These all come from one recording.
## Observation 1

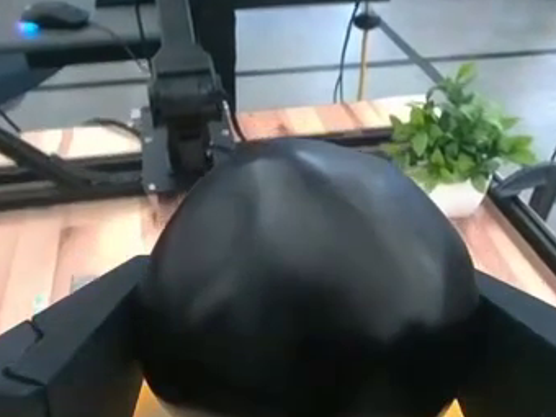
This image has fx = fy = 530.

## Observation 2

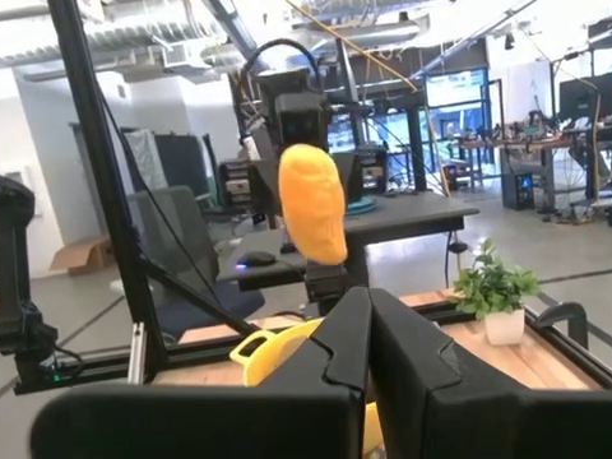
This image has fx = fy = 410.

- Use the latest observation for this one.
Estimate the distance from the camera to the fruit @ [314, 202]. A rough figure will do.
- Close to 339 millimetres.
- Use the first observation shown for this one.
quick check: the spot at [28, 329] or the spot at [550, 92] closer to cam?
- The spot at [28, 329] is closer to the camera.
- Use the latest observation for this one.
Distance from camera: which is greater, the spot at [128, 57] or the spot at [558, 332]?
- It would be the spot at [128, 57].
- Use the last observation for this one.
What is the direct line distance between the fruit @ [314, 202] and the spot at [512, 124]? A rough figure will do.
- approx 5482 millimetres
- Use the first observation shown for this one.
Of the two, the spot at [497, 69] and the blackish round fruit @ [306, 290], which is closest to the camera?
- I'd say the blackish round fruit @ [306, 290].
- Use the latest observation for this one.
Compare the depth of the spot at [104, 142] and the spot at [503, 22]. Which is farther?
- The spot at [503, 22] is farther.
